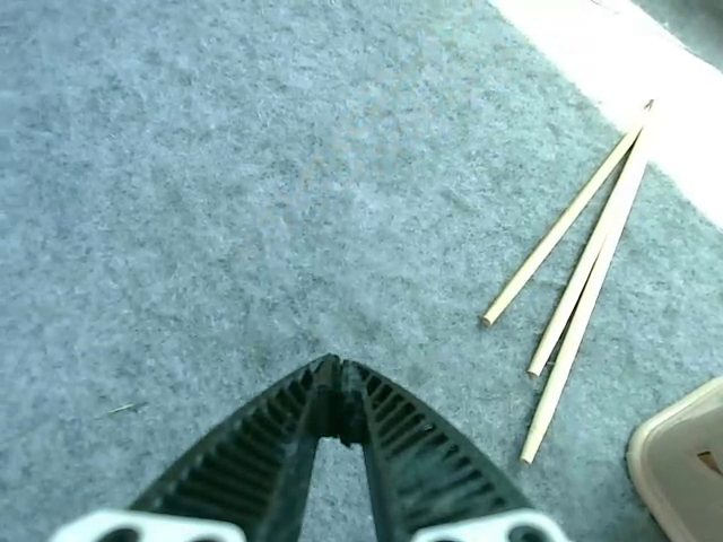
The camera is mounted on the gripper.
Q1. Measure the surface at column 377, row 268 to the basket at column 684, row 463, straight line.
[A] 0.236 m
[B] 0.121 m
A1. B

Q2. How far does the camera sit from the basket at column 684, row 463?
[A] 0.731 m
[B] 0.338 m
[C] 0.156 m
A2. C

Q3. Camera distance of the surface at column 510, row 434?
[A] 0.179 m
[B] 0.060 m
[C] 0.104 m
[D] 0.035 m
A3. A

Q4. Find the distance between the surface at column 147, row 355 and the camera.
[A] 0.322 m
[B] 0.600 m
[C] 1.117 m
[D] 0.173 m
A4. D

